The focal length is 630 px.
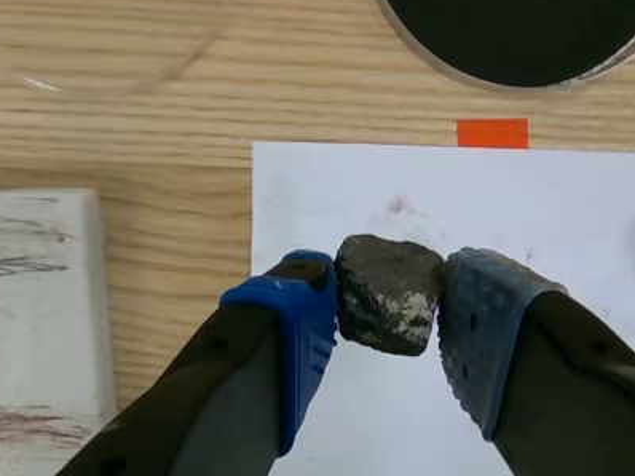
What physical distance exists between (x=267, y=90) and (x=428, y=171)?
50 millimetres

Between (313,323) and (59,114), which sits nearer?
(313,323)

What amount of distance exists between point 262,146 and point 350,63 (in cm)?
3.3

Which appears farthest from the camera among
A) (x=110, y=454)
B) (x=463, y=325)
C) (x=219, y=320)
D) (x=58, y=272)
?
(x=58, y=272)

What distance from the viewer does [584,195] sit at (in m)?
0.177

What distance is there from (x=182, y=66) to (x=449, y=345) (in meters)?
0.105

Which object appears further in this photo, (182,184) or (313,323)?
(182,184)

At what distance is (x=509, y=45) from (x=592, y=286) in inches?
2.85

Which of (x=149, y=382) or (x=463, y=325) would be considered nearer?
(x=463, y=325)

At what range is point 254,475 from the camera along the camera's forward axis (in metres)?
0.110

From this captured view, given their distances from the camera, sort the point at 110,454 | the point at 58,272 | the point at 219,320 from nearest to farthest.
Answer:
the point at 110,454, the point at 219,320, the point at 58,272

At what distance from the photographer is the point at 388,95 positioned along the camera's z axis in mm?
177

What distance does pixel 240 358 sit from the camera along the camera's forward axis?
0.100 meters

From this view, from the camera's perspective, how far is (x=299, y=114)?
17.8 cm

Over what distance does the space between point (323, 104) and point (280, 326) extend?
0.082 m

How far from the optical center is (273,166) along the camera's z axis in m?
0.180

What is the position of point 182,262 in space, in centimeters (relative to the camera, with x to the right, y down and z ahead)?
(-3.9, 0.7, 18.4)

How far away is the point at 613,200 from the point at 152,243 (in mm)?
133

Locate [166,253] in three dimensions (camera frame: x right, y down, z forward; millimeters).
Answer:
(-44, 5, 184)

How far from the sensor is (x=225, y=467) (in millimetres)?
94

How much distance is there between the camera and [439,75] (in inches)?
6.92

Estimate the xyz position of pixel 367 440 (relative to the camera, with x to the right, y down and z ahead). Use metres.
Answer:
(0.015, 0.062, 0.188)

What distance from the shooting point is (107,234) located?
184mm
